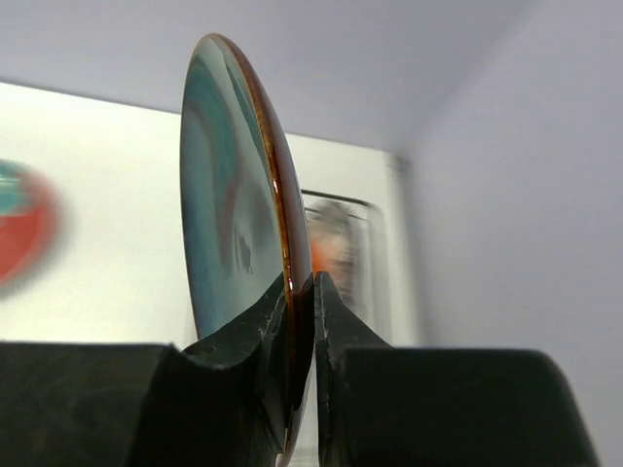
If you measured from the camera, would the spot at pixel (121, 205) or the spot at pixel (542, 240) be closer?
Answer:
The spot at pixel (542, 240).
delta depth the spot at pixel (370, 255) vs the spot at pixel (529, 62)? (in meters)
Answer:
0.128 meters.
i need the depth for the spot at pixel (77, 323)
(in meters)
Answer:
0.520 meters.
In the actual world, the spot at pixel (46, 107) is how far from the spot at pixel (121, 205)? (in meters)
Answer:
0.237 meters.
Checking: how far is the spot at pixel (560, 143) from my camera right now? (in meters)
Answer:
0.494 meters.
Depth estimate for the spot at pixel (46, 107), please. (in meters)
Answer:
0.656 meters.
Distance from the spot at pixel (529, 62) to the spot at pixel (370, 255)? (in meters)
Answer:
0.394 meters.
